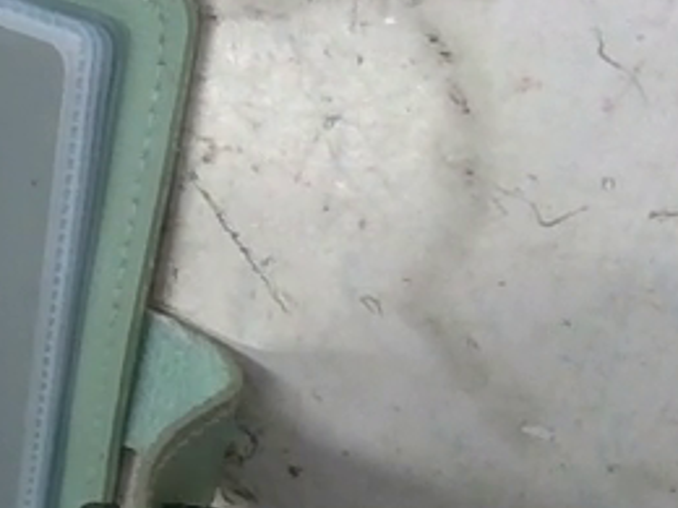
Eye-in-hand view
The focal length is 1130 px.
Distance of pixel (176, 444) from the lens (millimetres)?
138 millimeters
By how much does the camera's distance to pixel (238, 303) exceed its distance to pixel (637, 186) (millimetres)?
21 millimeters
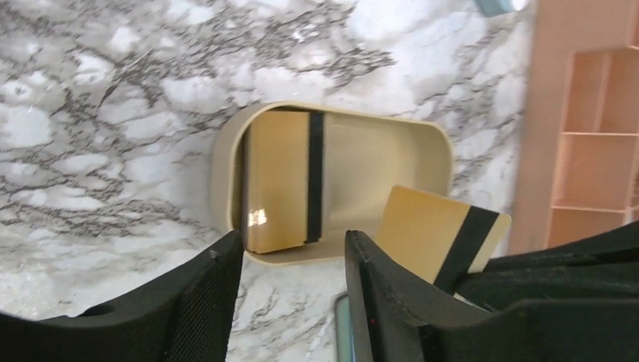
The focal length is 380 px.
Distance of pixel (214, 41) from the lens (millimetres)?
238 millimeters
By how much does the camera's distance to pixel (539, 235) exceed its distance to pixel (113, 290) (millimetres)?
198 millimeters
